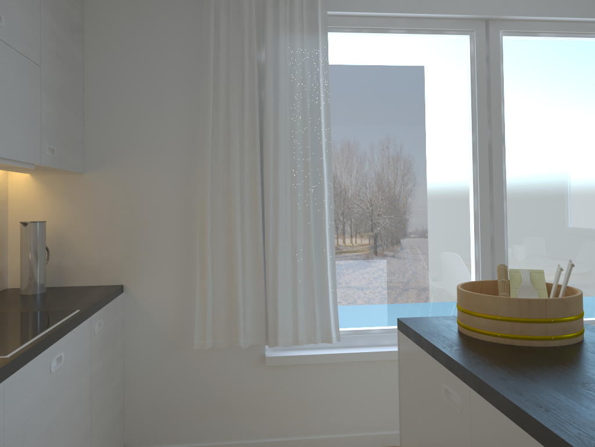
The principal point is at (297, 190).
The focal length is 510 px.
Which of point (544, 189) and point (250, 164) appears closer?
point (250, 164)

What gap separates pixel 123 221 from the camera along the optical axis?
2.78m

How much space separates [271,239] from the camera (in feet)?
9.03

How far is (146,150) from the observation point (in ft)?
9.20

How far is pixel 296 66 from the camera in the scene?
2.82m

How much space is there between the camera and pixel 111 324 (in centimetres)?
252

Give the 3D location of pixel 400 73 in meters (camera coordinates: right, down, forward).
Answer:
(0.61, -0.70, 3.06)

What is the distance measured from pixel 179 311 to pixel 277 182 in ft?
2.88

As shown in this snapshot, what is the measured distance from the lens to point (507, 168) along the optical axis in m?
3.12

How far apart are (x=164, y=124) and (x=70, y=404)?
1475 millimetres

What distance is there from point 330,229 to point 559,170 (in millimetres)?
1491

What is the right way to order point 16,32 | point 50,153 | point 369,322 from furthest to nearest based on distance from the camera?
point 369,322, point 50,153, point 16,32

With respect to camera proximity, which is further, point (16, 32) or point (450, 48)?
point (450, 48)

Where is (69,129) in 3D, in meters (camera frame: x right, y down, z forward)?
(-1.12, -0.30, 2.53)

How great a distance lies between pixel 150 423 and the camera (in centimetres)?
277

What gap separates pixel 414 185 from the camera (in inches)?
120

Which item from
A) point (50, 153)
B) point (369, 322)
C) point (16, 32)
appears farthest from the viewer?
point (369, 322)

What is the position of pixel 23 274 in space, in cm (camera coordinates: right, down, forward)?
(-134, 41, 251)

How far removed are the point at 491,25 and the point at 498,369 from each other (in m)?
2.41

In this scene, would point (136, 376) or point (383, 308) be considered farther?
point (383, 308)

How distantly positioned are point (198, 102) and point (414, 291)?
1.66 meters

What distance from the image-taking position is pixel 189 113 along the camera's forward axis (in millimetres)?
2833

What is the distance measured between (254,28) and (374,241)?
139 cm
